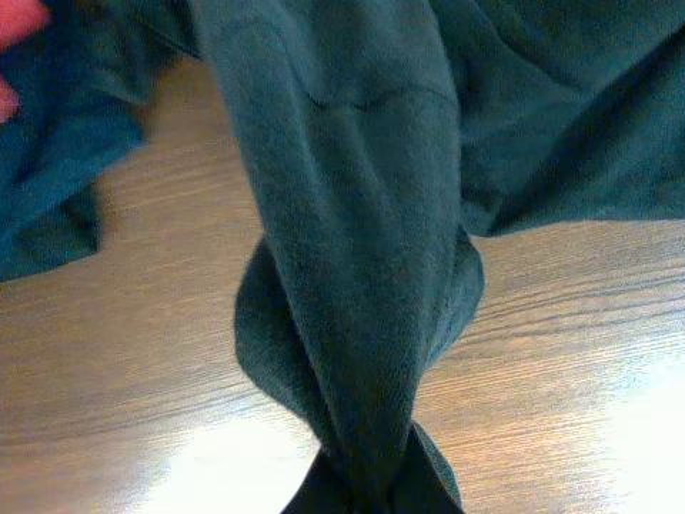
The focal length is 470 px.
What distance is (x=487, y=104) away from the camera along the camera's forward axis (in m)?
0.278

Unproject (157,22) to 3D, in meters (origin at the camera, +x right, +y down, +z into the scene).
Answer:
(-0.122, -0.156, 0.315)

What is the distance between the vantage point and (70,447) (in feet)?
1.343

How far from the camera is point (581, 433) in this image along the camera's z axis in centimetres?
32.4

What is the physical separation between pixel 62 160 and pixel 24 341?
0.171 meters

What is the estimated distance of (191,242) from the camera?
0.358 meters

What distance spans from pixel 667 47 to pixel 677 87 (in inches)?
0.97

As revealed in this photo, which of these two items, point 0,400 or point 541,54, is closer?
point 541,54

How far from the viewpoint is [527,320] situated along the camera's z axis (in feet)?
1.047

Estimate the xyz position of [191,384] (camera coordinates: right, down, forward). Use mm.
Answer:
(-119, 102, 378)

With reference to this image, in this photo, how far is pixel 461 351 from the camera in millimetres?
332

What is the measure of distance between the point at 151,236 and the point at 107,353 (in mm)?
106

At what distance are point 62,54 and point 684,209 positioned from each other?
42.5cm

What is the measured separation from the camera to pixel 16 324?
39.9 cm

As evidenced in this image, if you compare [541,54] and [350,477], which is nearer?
[350,477]

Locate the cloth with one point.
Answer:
(364, 271)

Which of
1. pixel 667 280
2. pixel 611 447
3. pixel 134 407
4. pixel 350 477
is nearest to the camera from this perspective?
pixel 350 477

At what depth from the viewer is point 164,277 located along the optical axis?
1.203 ft
